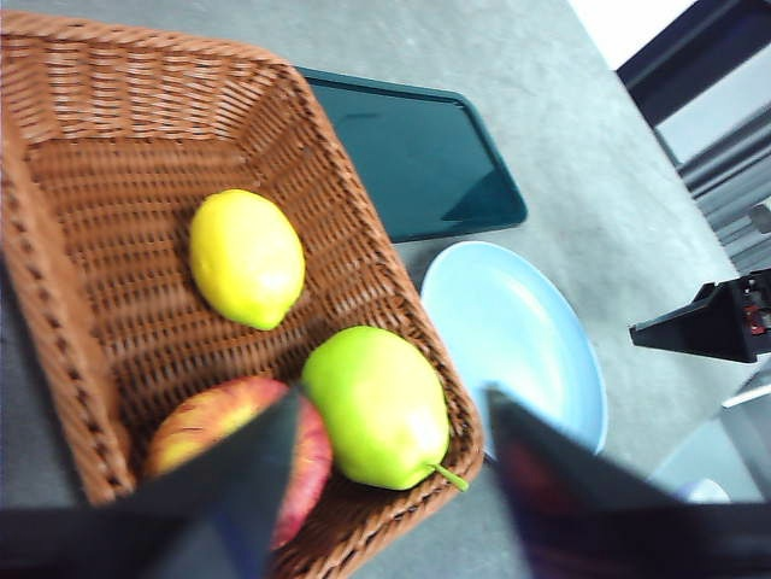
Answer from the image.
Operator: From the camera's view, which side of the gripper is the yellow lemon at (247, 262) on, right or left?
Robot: Left
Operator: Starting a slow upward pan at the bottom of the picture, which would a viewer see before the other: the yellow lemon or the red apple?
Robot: The red apple
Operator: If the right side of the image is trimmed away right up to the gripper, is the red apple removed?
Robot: No
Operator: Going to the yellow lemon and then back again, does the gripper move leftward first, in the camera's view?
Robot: Yes
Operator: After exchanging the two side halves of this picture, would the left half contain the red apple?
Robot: No
